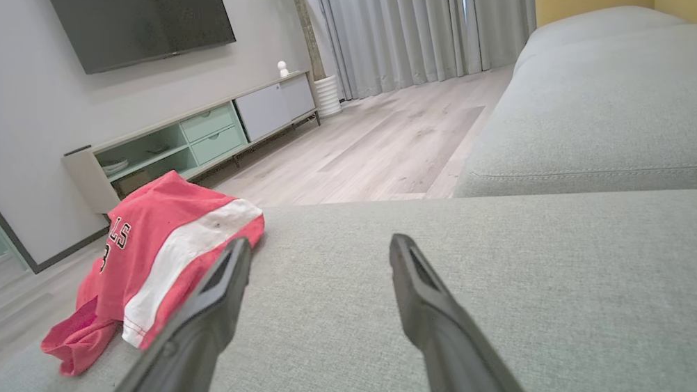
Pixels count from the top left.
| sensor-to-point x=663, y=207 distance | 0.3 metres |
| estimated depth of point x=449, y=204 | 0.4 metres |
| point x=355, y=99 depth estimate | 4.0 metres |
| point x=51, y=124 depth | 1.7 metres |
| point x=136, y=5 depth value | 2.0 metres |
| greater camera distance (point x=146, y=99, point x=452, y=253) | point x=146, y=99 |
